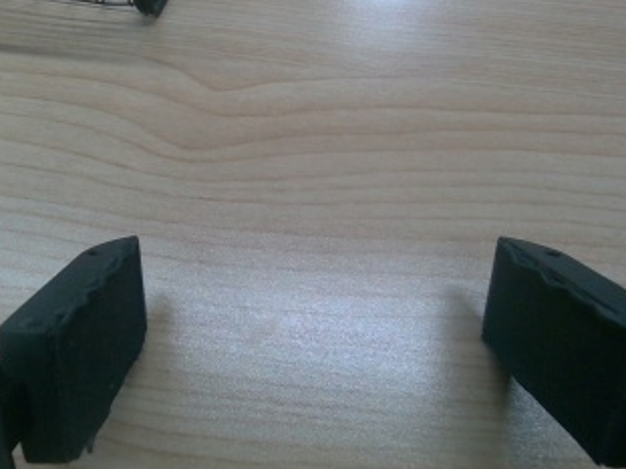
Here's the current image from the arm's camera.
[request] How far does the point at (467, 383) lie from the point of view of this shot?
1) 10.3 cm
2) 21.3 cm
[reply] 1
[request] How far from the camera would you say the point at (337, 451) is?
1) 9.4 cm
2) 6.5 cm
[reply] 1
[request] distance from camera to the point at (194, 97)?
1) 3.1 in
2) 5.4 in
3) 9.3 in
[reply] 2
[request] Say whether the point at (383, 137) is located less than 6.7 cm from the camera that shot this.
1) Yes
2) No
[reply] 2
